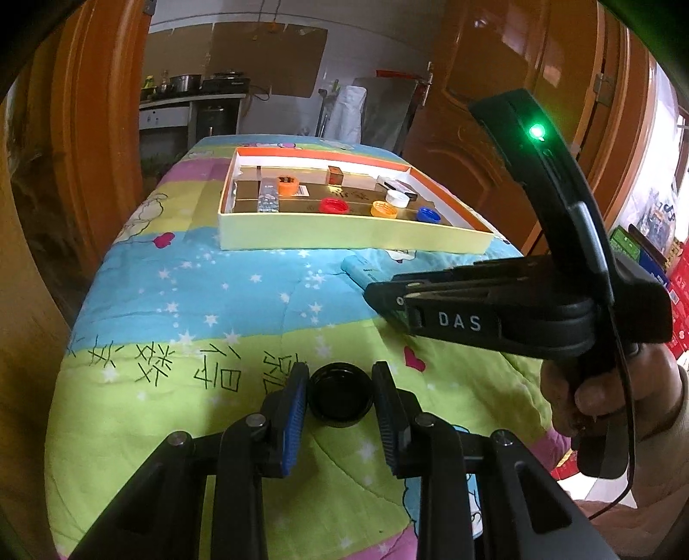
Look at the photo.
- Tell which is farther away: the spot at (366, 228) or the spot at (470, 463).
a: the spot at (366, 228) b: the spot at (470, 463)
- a
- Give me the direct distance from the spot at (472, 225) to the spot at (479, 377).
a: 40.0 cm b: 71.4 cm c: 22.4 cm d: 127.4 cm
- c
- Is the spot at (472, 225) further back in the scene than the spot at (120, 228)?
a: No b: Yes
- b
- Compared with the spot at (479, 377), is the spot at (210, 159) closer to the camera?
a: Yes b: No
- b
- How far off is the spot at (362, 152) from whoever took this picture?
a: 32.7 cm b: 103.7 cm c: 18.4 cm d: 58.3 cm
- d
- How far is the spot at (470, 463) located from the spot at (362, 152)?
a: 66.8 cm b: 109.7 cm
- a
